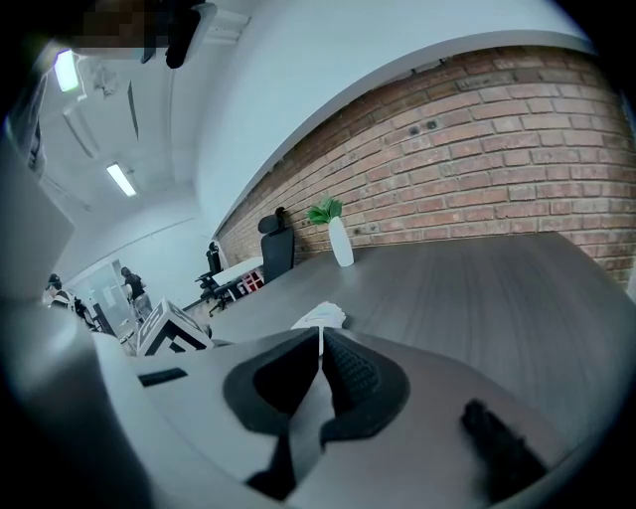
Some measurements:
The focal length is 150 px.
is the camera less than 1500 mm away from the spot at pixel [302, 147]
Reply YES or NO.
YES
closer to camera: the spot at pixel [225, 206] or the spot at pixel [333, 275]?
Pretty sure it's the spot at pixel [333, 275].
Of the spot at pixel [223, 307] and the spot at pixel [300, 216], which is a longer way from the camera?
the spot at pixel [223, 307]
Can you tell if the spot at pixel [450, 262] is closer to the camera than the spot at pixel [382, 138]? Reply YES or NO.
YES
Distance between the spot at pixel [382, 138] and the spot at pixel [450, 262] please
Roughly 550 mm in a straight line.
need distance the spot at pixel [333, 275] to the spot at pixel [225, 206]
Approximately 1837 mm.
